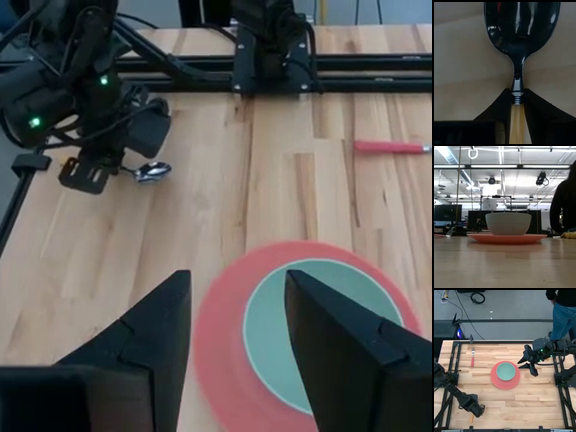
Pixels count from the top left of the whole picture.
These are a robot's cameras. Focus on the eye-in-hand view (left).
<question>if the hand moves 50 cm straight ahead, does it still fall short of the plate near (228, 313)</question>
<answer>no</answer>
